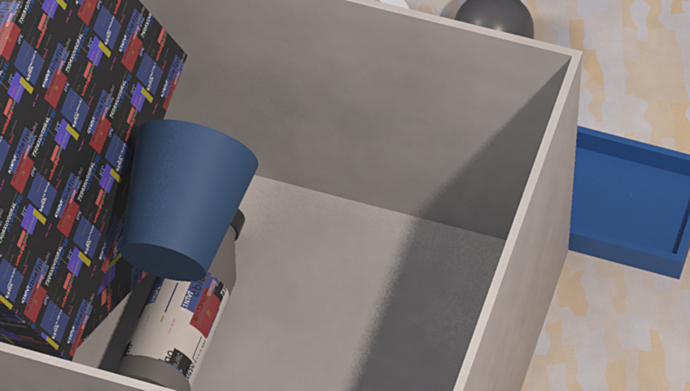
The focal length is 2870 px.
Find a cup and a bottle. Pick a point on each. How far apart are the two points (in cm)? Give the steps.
Cup: pixel (182, 197), depth ~ 170.5 cm
Bottle: pixel (181, 322), depth ~ 182.6 cm
Difference across the image ~ 8.0 cm
Depth difference = 182.6 - 170.5 = 12.1 cm
Distance = sqrt(difference across the image**2 + depth difference**2) = sqrt(8.0**2 + 12.1**2) = 14.5 cm
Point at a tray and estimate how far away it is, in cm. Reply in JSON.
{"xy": [631, 203], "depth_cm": 192.6}
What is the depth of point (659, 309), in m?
1.882
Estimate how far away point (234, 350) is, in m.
1.868
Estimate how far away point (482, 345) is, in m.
1.629
